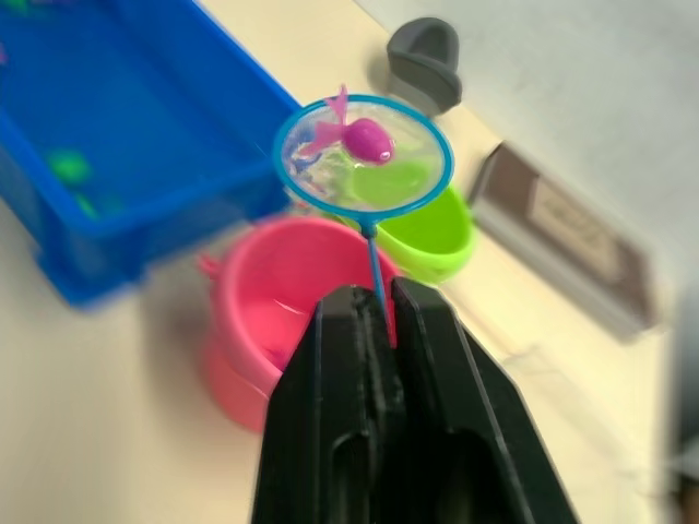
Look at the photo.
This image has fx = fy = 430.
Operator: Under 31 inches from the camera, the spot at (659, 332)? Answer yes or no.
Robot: yes
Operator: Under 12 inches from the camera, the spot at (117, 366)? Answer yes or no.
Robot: yes
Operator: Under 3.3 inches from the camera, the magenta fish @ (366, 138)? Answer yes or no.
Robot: no
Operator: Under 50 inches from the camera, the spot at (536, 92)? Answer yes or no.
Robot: yes
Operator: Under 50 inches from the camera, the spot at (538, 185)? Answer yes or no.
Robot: yes
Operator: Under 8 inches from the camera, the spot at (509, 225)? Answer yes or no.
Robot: no
